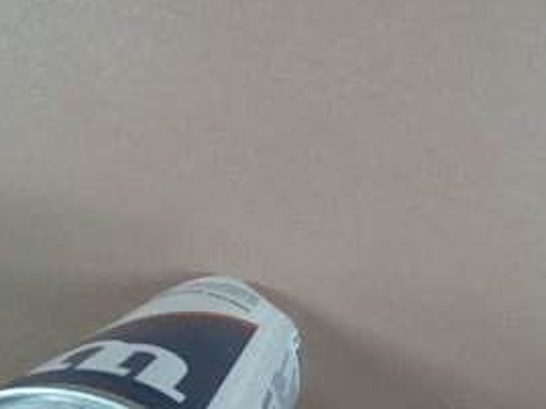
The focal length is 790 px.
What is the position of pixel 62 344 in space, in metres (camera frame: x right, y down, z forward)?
(-0.095, 0.064, 0.358)

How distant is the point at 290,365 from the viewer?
30.7 centimetres

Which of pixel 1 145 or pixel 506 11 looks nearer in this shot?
pixel 506 11

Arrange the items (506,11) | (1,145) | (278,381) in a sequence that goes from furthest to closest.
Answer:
(1,145)
(506,11)
(278,381)

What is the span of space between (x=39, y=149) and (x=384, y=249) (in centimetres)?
15.7

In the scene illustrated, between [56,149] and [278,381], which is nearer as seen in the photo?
[278,381]

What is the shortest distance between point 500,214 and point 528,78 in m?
0.058

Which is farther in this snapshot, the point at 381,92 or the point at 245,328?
the point at 381,92

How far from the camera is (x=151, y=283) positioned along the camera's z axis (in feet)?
1.156

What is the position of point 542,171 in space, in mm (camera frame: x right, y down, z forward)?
(116, -14, 335)

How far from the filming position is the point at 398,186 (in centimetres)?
34.1

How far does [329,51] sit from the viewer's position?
34.3 centimetres

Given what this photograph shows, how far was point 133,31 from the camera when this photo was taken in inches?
13.83

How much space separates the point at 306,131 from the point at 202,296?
90mm

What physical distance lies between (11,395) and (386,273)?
0.687 ft

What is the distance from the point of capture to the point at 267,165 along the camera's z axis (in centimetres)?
34.7

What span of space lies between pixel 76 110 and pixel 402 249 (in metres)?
0.154

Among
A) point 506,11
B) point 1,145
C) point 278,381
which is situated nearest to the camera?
point 278,381

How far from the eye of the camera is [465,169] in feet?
1.109

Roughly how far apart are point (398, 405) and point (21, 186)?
194 millimetres

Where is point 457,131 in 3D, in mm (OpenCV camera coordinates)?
(79, -31, 338)

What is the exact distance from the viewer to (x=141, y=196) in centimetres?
35.2

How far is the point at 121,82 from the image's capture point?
352mm
